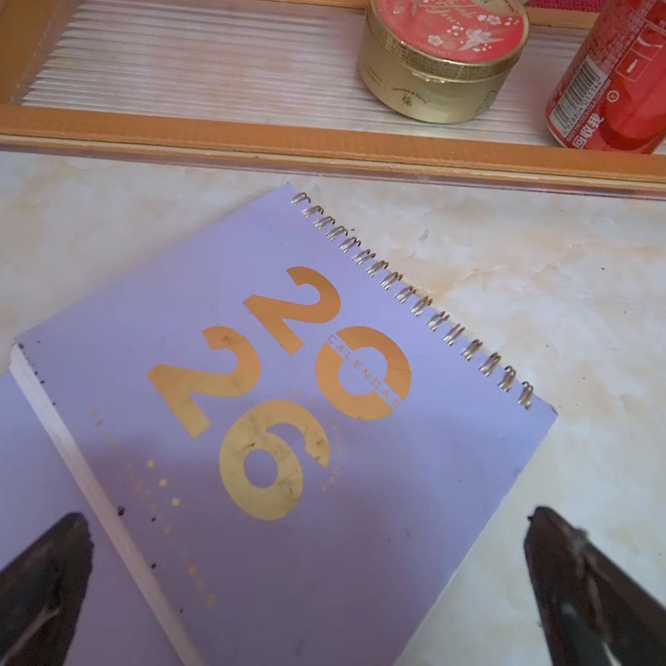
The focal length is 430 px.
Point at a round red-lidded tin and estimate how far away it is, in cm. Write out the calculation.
Position in the image: (446, 22)
Edge pixels: (368, 7), (506, 76)
Apparent size = sqrt((506 - 368)^2 + (76 - 7)^2) = 154 px
Physical size ≈ 8.9 cm
Depth = focal length * physical size / apparent size = 430 * 8.9 / 154 = 24.9 cm
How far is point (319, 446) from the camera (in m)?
0.144
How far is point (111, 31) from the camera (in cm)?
30.5
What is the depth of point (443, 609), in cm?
13.3
